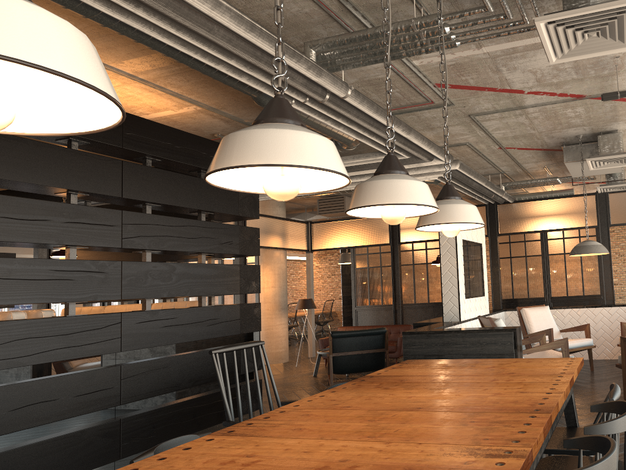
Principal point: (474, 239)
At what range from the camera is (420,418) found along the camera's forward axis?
1830 mm

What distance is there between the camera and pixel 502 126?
19.7ft

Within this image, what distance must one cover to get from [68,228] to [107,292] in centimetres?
52

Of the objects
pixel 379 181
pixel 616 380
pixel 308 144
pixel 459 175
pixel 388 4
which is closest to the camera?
pixel 308 144

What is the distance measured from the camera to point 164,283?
13.7 ft

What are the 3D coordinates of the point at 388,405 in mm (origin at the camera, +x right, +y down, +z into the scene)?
(-347, 671, 2067)

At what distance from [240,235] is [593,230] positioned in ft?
21.8

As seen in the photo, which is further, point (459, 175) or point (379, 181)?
point (459, 175)

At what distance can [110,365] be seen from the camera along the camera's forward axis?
12.3ft

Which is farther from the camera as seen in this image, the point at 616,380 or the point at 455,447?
the point at 616,380

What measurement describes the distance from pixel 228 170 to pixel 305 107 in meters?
2.90

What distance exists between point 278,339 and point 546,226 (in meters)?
5.42

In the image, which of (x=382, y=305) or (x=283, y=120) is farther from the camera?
(x=382, y=305)

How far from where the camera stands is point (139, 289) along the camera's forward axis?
3952 millimetres

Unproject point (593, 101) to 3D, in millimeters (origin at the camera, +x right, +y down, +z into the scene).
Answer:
(1253, -1452, 5346)

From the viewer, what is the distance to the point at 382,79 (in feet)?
14.7

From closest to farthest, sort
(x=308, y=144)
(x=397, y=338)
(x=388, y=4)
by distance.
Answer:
(x=308, y=144) → (x=388, y=4) → (x=397, y=338)

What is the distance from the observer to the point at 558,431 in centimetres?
268

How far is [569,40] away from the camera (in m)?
3.12

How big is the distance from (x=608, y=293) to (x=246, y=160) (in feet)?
26.4

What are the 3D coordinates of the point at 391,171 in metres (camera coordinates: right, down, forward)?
(-0.31, -0.26, 1.93)

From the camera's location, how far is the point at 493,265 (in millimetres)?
9254

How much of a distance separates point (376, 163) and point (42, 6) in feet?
10.8
